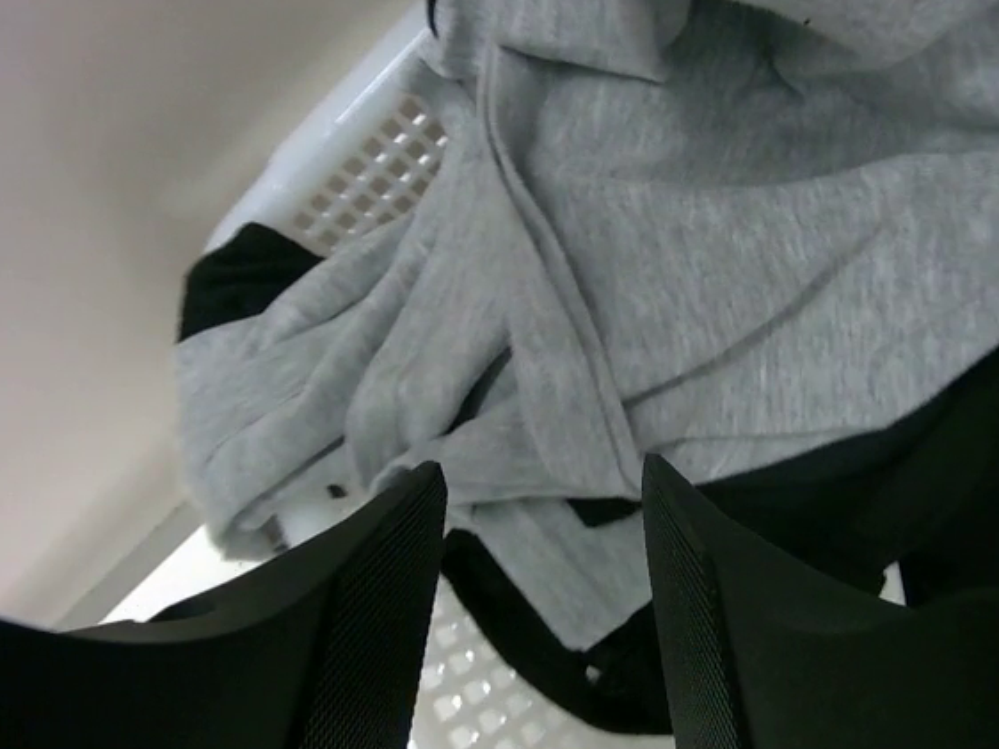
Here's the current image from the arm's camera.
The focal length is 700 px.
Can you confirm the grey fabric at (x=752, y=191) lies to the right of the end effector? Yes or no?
yes
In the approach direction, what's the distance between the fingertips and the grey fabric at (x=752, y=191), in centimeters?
Estimated 6.6 centimeters.
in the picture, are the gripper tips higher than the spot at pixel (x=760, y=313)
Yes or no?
No.
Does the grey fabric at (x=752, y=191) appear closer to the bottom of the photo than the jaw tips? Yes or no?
No.
